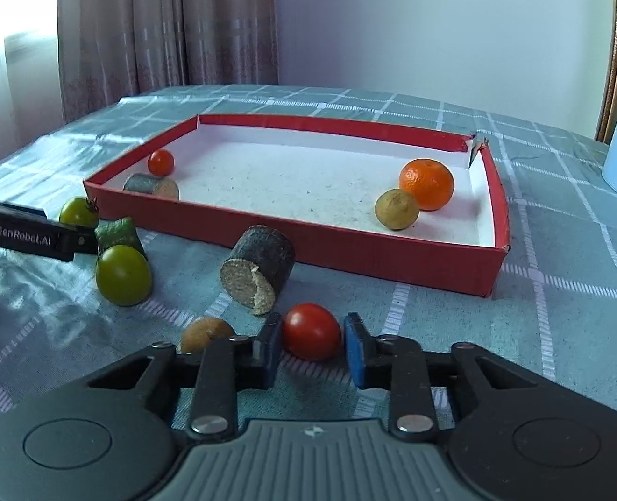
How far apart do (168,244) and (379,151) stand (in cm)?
22.1

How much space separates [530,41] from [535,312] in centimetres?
98.7

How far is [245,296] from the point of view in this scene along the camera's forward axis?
18.4 cm

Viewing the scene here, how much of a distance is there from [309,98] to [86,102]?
719mm

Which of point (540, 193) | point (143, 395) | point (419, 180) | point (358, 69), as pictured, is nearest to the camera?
point (143, 395)

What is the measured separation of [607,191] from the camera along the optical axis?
0.309 m

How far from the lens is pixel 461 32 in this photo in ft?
2.773

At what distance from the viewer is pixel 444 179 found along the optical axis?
24.3 centimetres

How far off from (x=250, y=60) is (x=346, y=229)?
132.0 cm

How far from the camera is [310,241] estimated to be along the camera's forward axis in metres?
0.196

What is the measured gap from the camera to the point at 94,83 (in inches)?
32.20

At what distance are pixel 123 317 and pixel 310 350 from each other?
4.44 inches

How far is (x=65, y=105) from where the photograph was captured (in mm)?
723

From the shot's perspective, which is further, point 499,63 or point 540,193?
point 499,63

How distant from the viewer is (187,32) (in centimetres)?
94.4

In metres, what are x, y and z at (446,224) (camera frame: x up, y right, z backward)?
(0.018, 0.102, -0.244)

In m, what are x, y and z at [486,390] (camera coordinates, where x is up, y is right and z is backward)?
(-0.030, 0.038, -0.064)

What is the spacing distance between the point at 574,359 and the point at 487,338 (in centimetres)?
5.6

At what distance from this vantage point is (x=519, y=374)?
6.9 centimetres

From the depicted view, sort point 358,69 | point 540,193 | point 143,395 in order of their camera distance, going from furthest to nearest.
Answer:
point 358,69 > point 540,193 > point 143,395

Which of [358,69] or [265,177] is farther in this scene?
[358,69]

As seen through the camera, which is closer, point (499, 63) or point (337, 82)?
point (499, 63)

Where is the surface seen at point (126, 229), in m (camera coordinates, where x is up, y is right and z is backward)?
(0.012, -0.115, -0.201)
